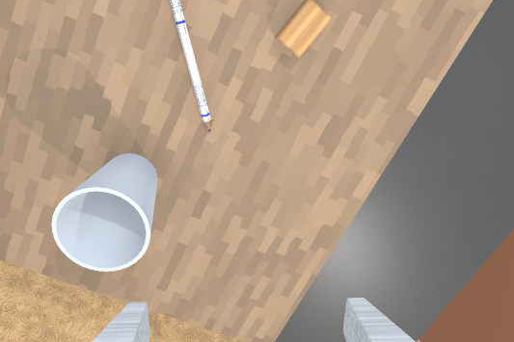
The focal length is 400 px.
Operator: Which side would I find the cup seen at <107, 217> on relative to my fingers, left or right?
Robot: left
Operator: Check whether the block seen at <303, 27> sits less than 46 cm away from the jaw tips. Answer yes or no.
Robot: yes
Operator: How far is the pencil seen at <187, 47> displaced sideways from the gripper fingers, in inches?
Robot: 1.4 in to the left
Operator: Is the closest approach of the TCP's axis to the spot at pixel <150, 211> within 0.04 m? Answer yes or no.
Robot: no
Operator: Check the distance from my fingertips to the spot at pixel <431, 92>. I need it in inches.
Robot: 11.1 in
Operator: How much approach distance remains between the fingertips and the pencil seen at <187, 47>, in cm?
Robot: 21.8 cm
